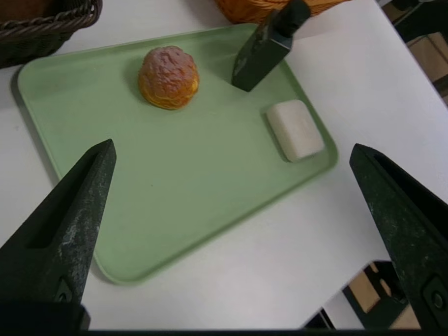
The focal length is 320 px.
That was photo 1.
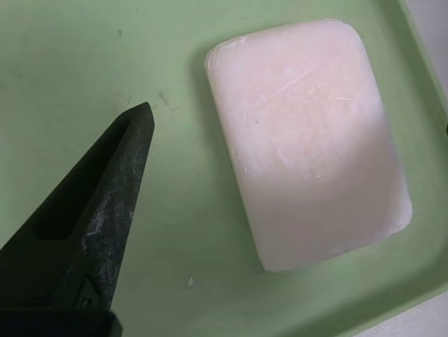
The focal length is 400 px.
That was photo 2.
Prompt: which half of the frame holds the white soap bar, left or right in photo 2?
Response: right

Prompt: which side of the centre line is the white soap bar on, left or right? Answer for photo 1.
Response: right

